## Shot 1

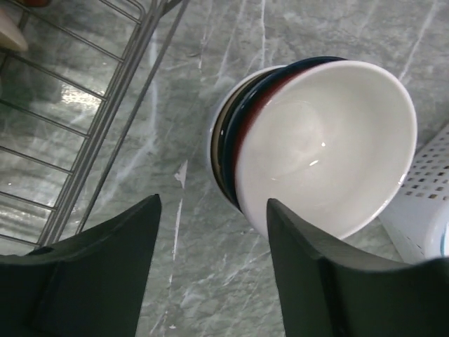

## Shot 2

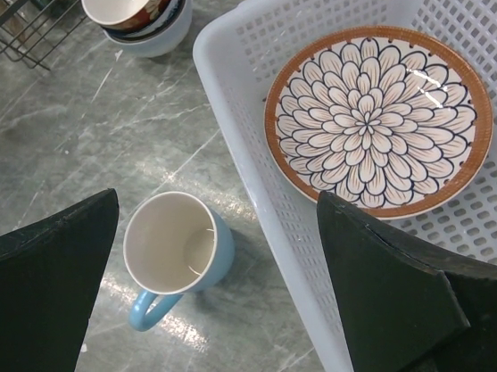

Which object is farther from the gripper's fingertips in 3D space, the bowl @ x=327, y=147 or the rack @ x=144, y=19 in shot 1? The rack.
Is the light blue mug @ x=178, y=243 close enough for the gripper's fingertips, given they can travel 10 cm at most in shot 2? No.
